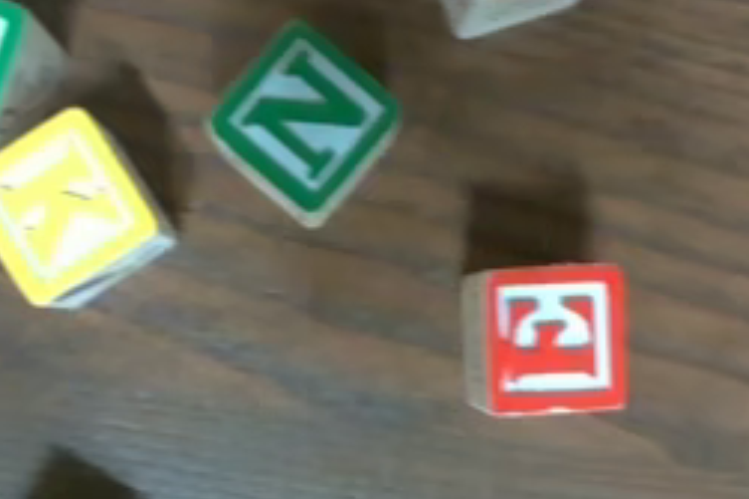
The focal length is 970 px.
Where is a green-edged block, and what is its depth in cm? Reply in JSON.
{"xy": [305, 121], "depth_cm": 19.6}
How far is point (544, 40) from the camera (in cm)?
22.8
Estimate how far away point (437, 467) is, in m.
0.230
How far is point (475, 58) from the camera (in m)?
0.227
